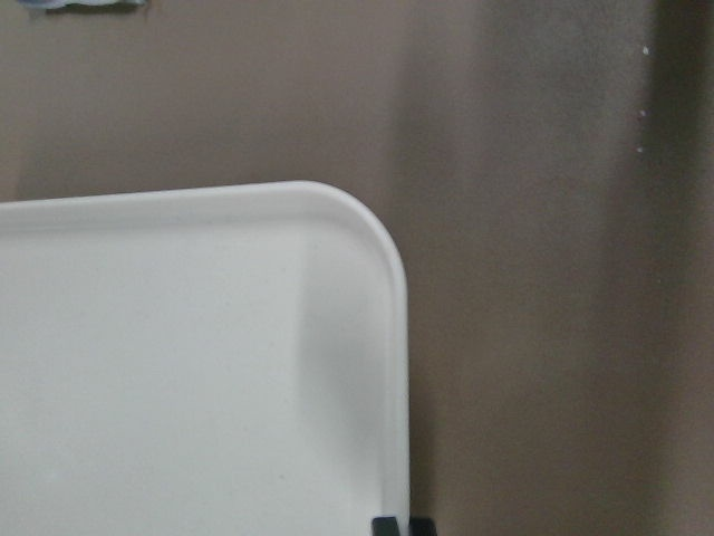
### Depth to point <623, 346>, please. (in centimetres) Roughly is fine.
24 cm

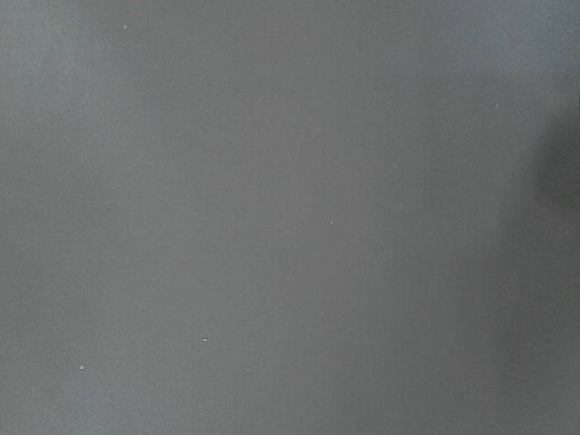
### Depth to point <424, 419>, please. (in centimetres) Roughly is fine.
37 cm

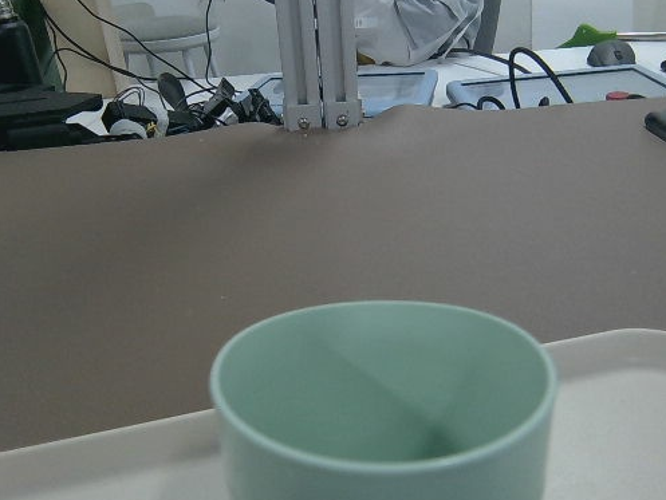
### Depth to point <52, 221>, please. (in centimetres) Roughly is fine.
42 cm

